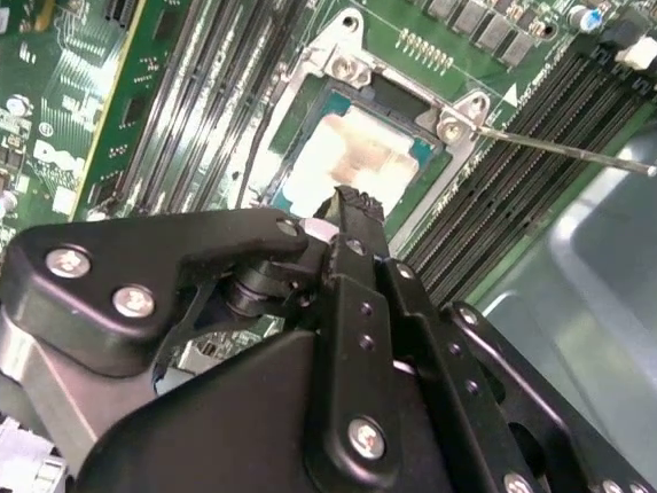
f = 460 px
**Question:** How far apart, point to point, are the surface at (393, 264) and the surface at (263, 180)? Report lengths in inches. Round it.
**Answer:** 3 in

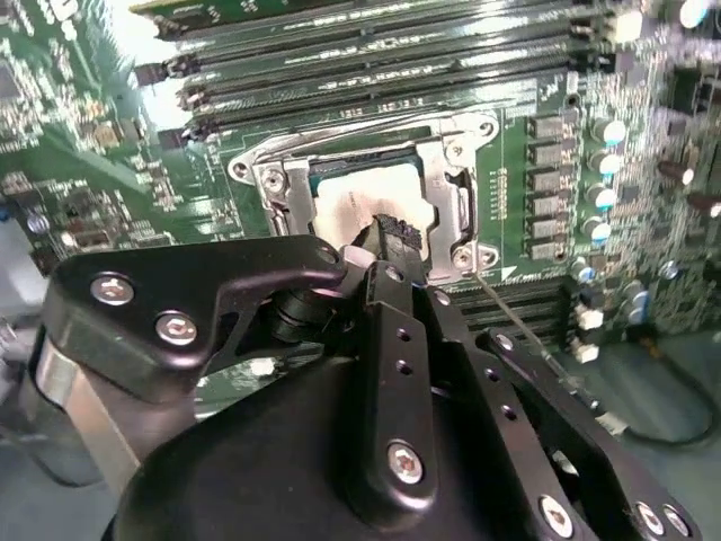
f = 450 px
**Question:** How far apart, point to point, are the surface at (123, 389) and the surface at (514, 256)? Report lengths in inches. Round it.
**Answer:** 7 in

